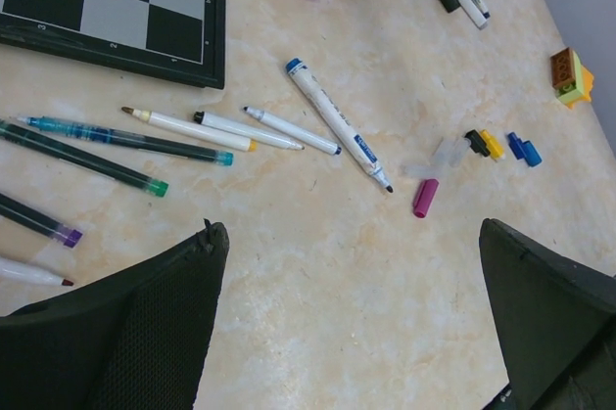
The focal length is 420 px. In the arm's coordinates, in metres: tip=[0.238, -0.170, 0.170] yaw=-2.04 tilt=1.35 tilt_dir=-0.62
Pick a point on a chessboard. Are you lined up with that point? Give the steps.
Chessboard: pixel (112, 3)
Spot straight below the gripper: (217, 291)
Offset right in the picture ≈ -0.100 m
Offset up in the picture ≈ 0.162 m
Picture right, in the arm's axes = (cos(yaw), sin(yaw)) = (cos(-2.04), sin(-2.04)) = (-0.452, -0.892)
Picture up, in the arm's axes = (-sin(yaw), cos(yaw)) = (0.892, -0.452)
Move = offset right * picture right + offset up * picture up = -0.100 * (-0.452, -0.892) + 0.162 * (0.892, -0.452) = (0.190, 0.016) m
Goal = tip + move = (0.238, -0.170) + (0.190, 0.016) = (0.428, -0.154) m
Length of the move = sqrt(0.190^2 + 0.016^2) = 0.191 m
Lined up (within 0.02 m)? 0.191 >= 0.02, so no
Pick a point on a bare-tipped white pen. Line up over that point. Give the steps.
Bare-tipped white pen: pixel (261, 115)
Spot straight below the gripper: (217, 291)
Offset right in the picture ≈ 0.011 m
Offset up in the picture ≈ 0.129 m
Picture right, in the arm's axes = (cos(yaw), sin(yaw)) = (cos(-2.04), sin(-2.04)) = (-0.452, -0.892)
Picture up, in the arm's axes = (-sin(yaw), cos(yaw)) = (0.892, -0.452)
Move = offset right * picture right + offset up * picture up = 0.011 * (-0.452, -0.892) + 0.129 * (0.892, -0.452) = (0.110, -0.068) m
Goal = tip + move = (0.238, -0.170) + (0.110, -0.068) = (0.348, -0.238) m
Length of the move = sqrt(0.110^2 + (-0.068)^2) = 0.129 m
Already lined up (within 0.02 m)? 0.129 >= 0.02, so no
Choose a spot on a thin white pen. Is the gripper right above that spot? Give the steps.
Thin white pen: pixel (207, 118)
Spot straight below the gripper: (217, 291)
Offset right in the picture ≈ -0.027 m
Offset up in the picture ≈ 0.112 m
Picture right, in the arm's axes = (cos(yaw), sin(yaw)) = (cos(-2.04), sin(-2.04)) = (-0.452, -0.892)
Picture up, in the arm's axes = (-sin(yaw), cos(yaw)) = (0.892, -0.452)
Move = offset right * picture right + offset up * picture up = -0.027 * (-0.452, -0.892) + 0.112 * (0.892, -0.452) = (0.112, -0.027) m
Goal = tip + move = (0.238, -0.170) + (0.112, -0.027) = (0.350, -0.197) m
Length of the move = sqrt(0.112^2 + (-0.027)^2) = 0.115 m
Lined up (within 0.02 m)? 0.115 >= 0.02, so no
